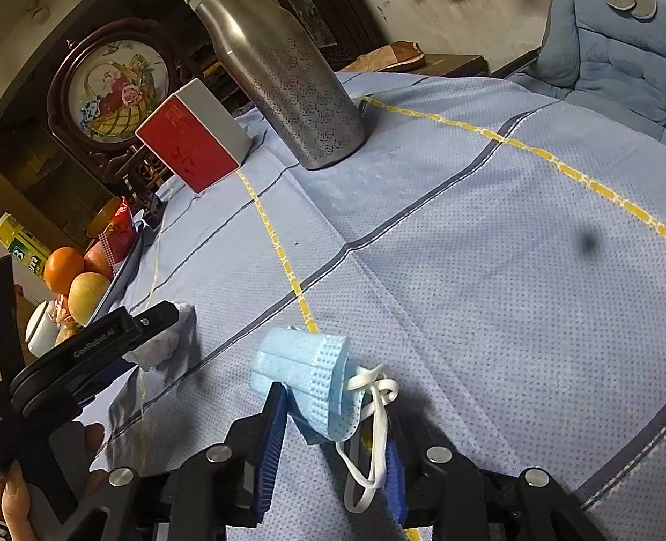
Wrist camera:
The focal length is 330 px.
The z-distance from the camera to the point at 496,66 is 37.3 inches.
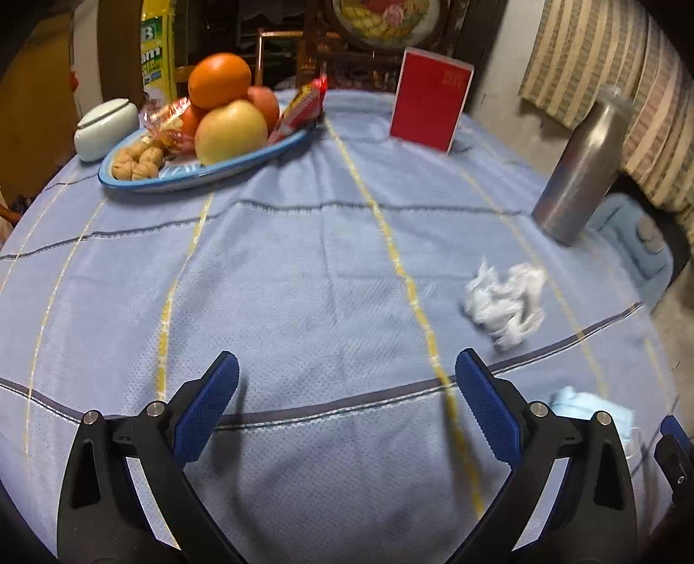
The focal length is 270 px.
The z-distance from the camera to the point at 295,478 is 3.9 inches.
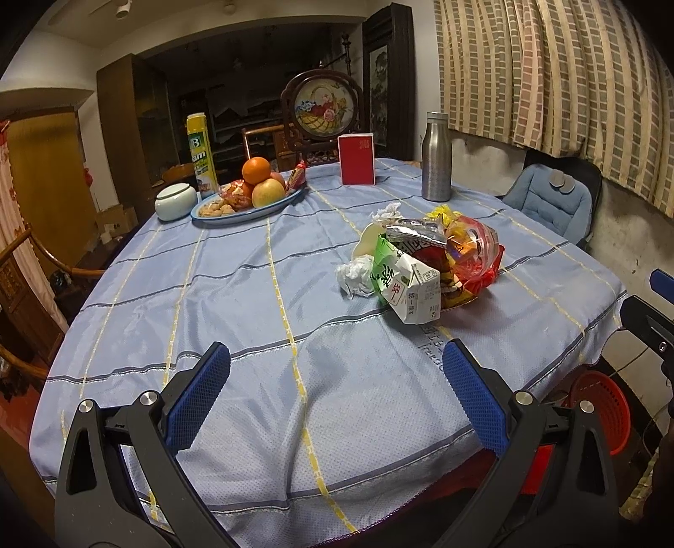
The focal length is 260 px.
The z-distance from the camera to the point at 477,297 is 11.2 inches.
